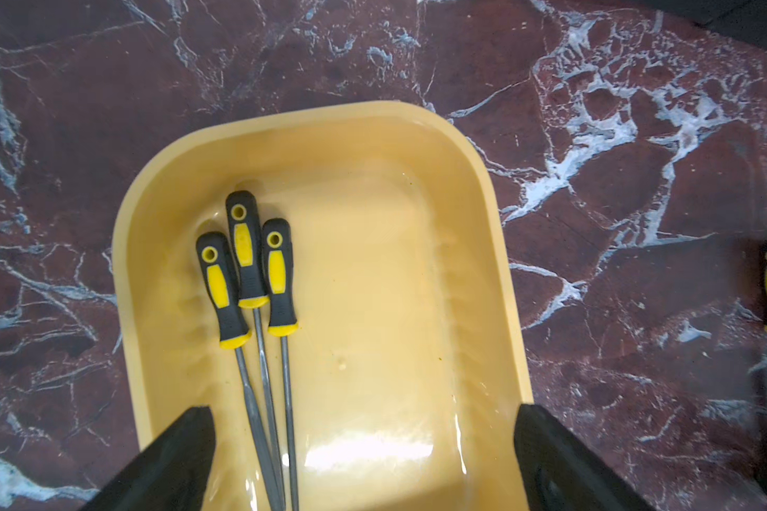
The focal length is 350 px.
The thin grey shaft @ (257, 319) on the left side of the tool? (yes/no)
Answer:
yes
How far away along the pointing direction is the thin grey shaft @ (257, 319) from the gripper fingertips? I need it in millimeters. A rough figure will do. Number only.
Answer:
94
